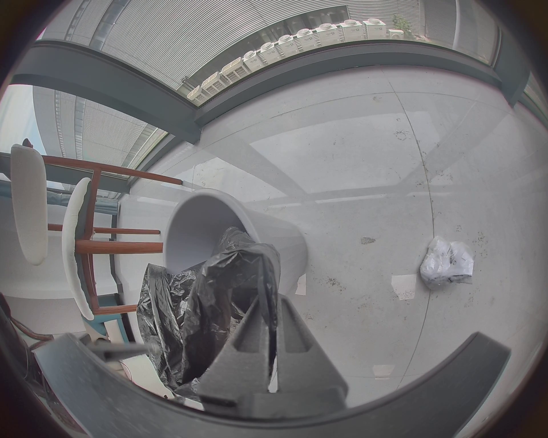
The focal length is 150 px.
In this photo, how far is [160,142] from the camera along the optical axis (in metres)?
0.759

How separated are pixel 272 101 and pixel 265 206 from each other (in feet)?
1.240

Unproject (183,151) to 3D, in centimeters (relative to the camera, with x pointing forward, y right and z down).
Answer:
(67.7, -48.3, -36.6)

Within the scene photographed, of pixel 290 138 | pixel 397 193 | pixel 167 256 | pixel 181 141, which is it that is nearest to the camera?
pixel 167 256

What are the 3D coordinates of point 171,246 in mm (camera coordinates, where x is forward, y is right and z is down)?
(232, -182, 48)

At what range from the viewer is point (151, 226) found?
32.14 inches

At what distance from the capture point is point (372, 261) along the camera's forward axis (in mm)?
285

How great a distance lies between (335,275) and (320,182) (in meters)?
0.224

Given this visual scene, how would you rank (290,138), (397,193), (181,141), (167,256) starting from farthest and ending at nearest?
(181,141), (290,138), (397,193), (167,256)

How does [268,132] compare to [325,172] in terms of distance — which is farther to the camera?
[268,132]

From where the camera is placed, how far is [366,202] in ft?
0.984

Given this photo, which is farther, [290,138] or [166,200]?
[166,200]

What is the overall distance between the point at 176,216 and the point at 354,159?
0.394 metres

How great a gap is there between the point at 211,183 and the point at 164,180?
26.4cm

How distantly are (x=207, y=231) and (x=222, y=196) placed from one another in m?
0.106

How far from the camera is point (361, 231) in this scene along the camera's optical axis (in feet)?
0.990

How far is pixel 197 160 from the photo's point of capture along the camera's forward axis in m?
0.599

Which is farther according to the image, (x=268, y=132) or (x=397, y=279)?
(x=268, y=132)

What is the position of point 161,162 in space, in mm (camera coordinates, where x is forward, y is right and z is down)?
(817, -756, -386)

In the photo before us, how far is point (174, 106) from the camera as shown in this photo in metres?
0.468

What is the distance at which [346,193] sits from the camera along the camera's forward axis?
322mm

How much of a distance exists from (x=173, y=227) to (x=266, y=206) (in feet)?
0.821

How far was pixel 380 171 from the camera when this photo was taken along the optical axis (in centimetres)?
28.6
